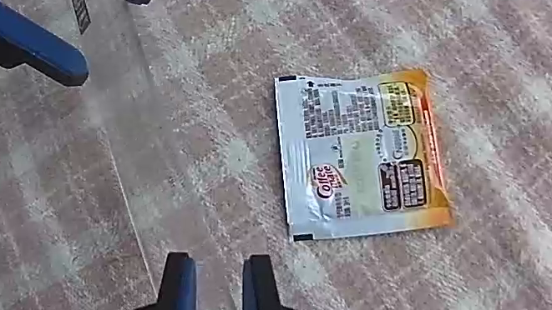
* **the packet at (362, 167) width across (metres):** 0.059
